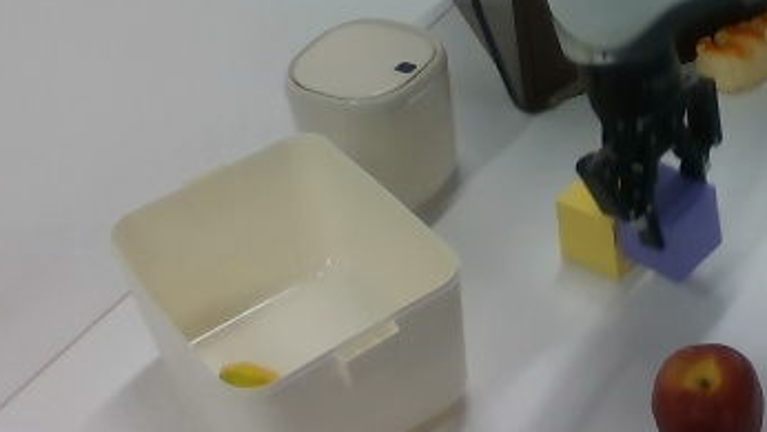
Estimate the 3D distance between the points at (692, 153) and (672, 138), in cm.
2.3
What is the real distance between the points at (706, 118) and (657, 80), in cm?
10.1
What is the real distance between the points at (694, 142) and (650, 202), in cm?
5.9
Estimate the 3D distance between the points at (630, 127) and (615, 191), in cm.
4.9
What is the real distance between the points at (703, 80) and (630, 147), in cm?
9.1
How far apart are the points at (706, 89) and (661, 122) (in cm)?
5.2
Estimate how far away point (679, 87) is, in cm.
99.4
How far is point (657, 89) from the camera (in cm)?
97.8
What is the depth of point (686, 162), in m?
1.072
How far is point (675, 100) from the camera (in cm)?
99.0
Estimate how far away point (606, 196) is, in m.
0.997
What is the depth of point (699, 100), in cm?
105.5
